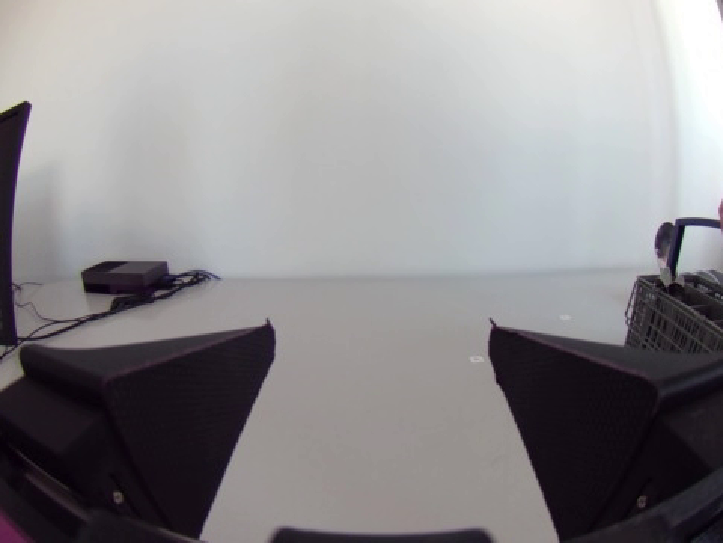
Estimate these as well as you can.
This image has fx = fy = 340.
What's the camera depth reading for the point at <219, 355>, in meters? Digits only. 0.08
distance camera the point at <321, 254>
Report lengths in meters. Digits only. 0.81
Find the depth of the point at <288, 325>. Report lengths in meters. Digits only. 0.57
